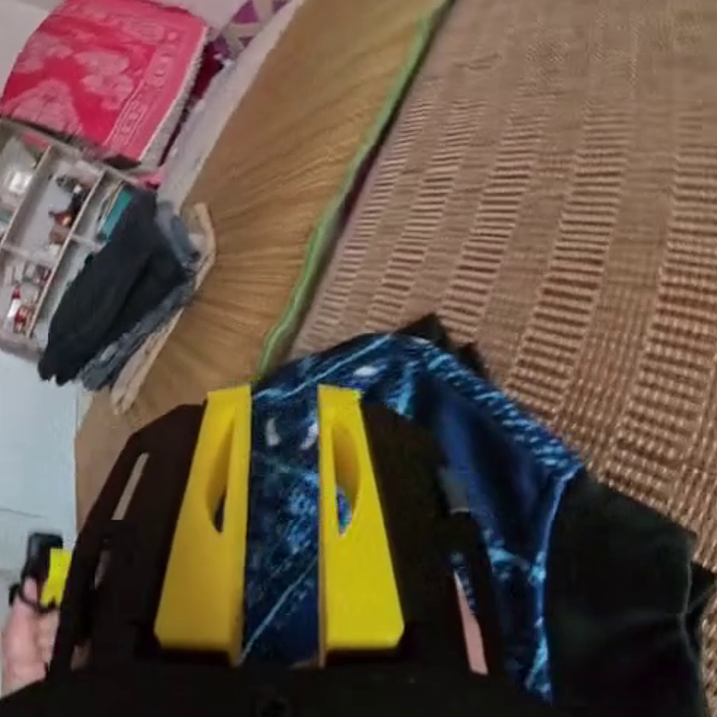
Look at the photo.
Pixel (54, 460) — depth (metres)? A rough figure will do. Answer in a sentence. The camera is separated from pixel (54, 460) by 2.27 metres.
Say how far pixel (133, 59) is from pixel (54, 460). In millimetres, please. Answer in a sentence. distance from pixel (133, 59) to pixel (54, 460) is roughly 2816 millimetres
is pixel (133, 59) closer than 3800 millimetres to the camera Yep.
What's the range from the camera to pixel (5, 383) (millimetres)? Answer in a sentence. The distance between the lens and pixel (5, 383) is 1991 millimetres.
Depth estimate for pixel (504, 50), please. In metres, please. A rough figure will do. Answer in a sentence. Measured from the camera, pixel (504, 50) is 0.44 metres away.
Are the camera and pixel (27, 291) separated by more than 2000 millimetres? Yep.
